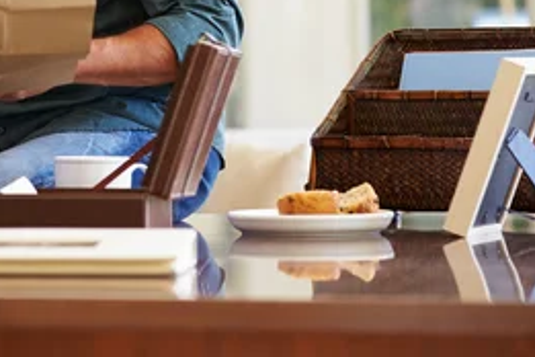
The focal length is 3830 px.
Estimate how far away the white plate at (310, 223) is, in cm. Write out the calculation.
Edge pixels: (228, 220), (393, 220)
Real size ≈ 17.6 cm
Size in the image = 393 - 228 = 165 px
Depth = focal length · real size / size in the image = 3830 · 17.6 / 165 = 408.5 cm
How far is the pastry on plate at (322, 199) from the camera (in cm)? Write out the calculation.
Edge pixels: (277, 201), (378, 197)
Real size ≈ 10.9 cm
Size in the image = √((378 - 277)² + (201 - 197)²) = 101 px
Depth = focal length · real size / size in the image = 3830 · 10.9 / 101 = 413.3 cm
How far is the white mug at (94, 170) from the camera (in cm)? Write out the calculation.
Edge pixels: (54, 168), (144, 168)
Real size ≈ 9.6 cm
Size in the image = 144 - 54 = 90 px
Depth = focal length · real size / size in the image = 3830 · 9.6 / 90 = 408.5 cm
